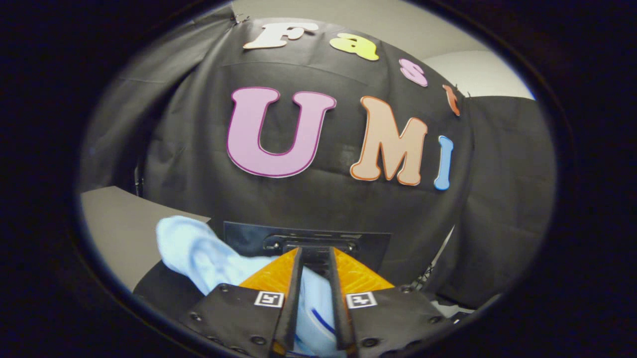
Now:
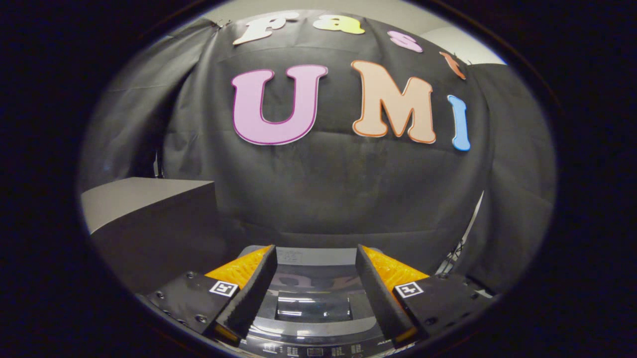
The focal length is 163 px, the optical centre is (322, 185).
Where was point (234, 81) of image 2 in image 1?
[234, 95]
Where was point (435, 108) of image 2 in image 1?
[426, 151]
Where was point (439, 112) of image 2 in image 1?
[428, 154]
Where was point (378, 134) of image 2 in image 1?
[371, 177]
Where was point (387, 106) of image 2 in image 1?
[385, 149]
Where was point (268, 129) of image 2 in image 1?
[264, 158]
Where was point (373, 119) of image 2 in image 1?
[370, 163]
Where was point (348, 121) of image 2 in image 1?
[345, 162]
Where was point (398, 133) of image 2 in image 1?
[388, 177]
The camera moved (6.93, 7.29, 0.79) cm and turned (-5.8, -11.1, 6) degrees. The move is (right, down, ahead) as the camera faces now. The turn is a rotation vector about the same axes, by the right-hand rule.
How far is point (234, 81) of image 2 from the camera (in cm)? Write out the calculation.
Same point in image 1: (234, 95)
Lens distortion: too large to triangulate
Estimated depth: about 37.3 cm
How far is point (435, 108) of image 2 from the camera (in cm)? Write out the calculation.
Same point in image 1: (426, 151)
Lens distortion: too large to triangulate
Estimated depth: about 42.8 cm
